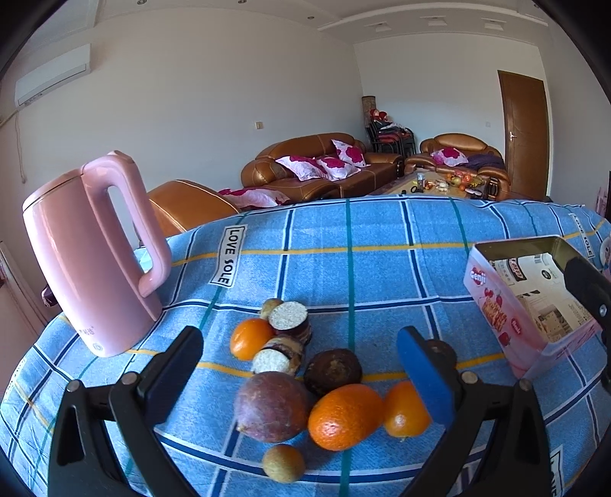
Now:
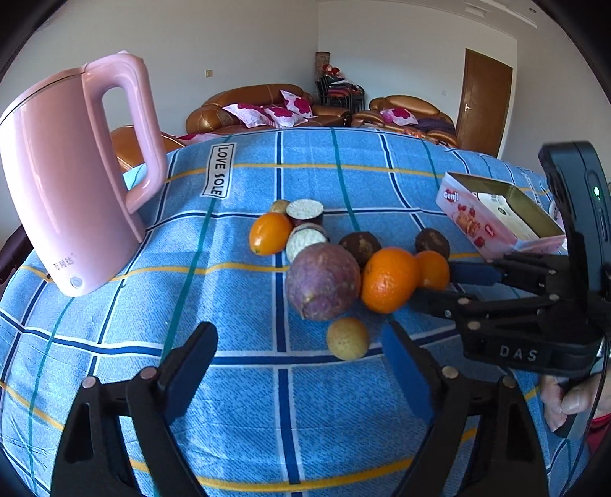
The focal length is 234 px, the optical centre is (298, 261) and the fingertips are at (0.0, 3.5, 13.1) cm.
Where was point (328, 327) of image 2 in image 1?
[268, 449]
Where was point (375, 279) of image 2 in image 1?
[317, 420]
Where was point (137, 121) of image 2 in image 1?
[134, 214]
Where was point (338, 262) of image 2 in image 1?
[271, 402]
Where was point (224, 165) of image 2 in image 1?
[234, 250]
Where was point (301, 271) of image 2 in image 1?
[238, 401]
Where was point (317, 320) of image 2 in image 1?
[260, 441]
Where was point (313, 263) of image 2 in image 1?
[247, 398]
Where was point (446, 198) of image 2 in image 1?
[473, 279]
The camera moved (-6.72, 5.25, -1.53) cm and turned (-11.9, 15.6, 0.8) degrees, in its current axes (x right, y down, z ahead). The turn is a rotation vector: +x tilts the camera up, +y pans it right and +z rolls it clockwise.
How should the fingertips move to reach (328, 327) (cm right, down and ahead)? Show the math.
Match in image 1: (268, 449)
Lens distortion: large, but it has little effect on this depth
Without the rotation = (268, 449) rotated by (11.9, -15.6, -0.8) degrees = (210, 390)
Shift in x = 210 - 328 = -118 px
Pixels from centre = 210 - 298 = -88 px
Depth = (focal length × move right - pixels from centre × move ahead) / shift = (234 × (-6.72) - (-88) × (-1.53)) / (-118) = (-1572.48 - 134.64) / (-118) = -1707.12 / (-118) = 14.5 cm
Right of the camera = (x - centre x) × depth / focal length = (328 - 298) × 14.5 / 234 = 1.9 cm
Down from the camera = (y - centre y) × depth / focal length = (327 - 261) × 14.5 / 234 = 4.1 cm
Offset = (right, down, depth) - fingertips = (1.9, 4.1, 14.5) - (0.0, 3.5, 13.1) = (1.9, 0.6, 1.4) cm
Is that point where the fingertips would close? maybe
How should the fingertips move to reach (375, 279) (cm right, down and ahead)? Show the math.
Match in image 1: (317, 420)
Lens distortion: large, but it has little effect on this depth
Without the rotation = (317, 420) rotated by (11.9, -15.6, -0.8) degrees = (256, 359)
Shift in x = 256 - 375 = -119 px
Pixels from centre = 256 - 298 = -42 px
Depth = (focal length × move right - pixels from centre × move ahead) / shift = (234 × (-6.72) - (-42) × (-1.53)) / (-119) = (-1572.48 - 64.26) / (-119) = -1636.74 / (-119) = 13.8 cm
Right of the camera ≈ 4.7 cm
Down from the camera ≈ 1.1 cm
Offset = (right, down, depth) - fingertips = (4.7, 1.1, 13.8) - (0.0, 3.5, 13.1) = (4.7, -2.4, 0.7) cm
Is that point where the fingertips would close? no
